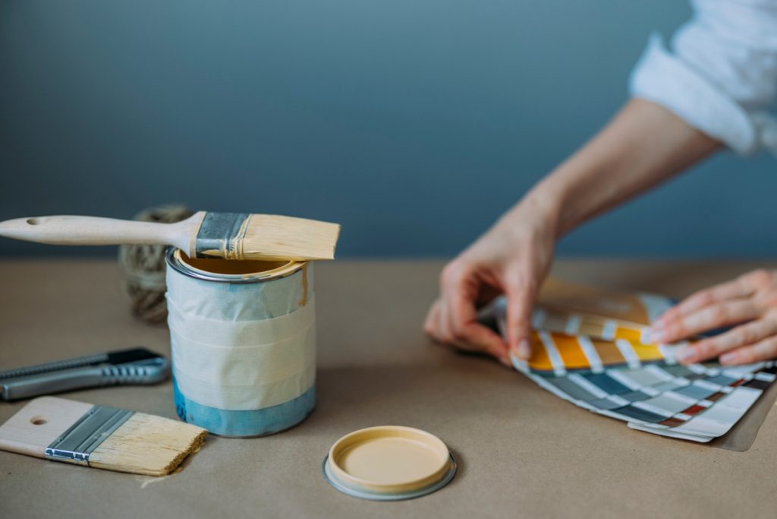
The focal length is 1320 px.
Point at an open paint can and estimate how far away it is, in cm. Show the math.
Location: (240, 343)
Endpoints: (225, 261), (259, 435)
Apparent size = √((259 − 225)² + (435 − 261)²) = 177 px
True size ≈ 12.4 cm
Distance = focal length × true size / apparent size = 1320 × 12.4 / 177 = 92.5 cm
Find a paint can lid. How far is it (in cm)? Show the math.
Location: (388, 463)
Endpoints: (323, 464), (455, 463)
Apparent size = √((455 − 323)² + (464 − 463)²) = 132 px
True size ≈ 9.1 cm
Distance = focal length × true size / apparent size = 1320 × 9.1 / 132 = 91.0 cm
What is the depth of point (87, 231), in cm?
91.1
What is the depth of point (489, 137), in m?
1.407
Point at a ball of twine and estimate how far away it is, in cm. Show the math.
Location: (149, 267)
Endpoints: (139, 317), (161, 206)
Apparent size = √((161 − 139)² + (317 − 206)²) = 113 px
True size ≈ 9.3 cm
Distance = focal length × true size / apparent size = 1320 × 9.3 / 113 = 108.6 cm
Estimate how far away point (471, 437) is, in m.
0.948
